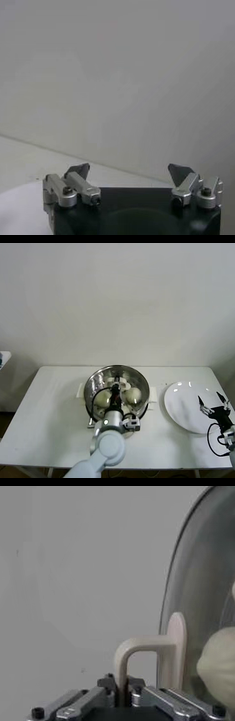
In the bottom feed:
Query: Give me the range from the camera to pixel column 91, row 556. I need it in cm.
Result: Around 52.8 centimeters.
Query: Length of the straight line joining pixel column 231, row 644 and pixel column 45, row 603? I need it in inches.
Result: Around 14.5 inches.
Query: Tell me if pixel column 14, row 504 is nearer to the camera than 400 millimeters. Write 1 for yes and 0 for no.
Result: 0
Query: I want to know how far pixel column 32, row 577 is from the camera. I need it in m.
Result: Around 0.523 meters.
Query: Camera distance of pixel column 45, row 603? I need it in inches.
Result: Around 20.7 inches.
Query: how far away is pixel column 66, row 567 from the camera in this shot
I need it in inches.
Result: Around 20.7 inches.
